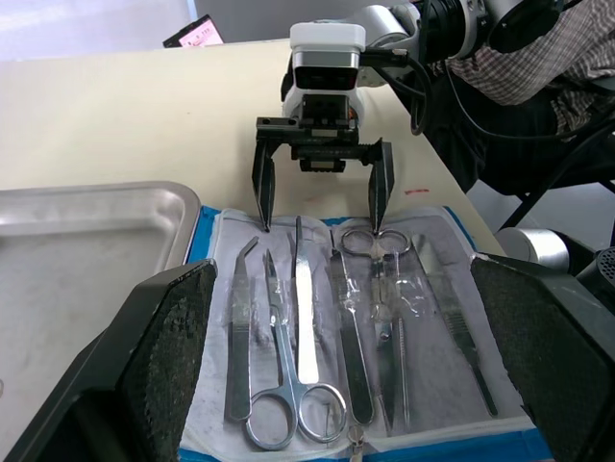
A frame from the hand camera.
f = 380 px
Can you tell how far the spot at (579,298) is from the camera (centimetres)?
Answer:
~6.7 cm
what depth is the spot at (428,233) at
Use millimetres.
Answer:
~259 mm
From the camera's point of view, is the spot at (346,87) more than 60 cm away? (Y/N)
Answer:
N
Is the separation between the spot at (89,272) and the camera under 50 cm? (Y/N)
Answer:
Y
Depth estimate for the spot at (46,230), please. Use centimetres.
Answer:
~28.2 cm
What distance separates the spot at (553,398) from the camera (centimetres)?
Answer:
~6.8 cm
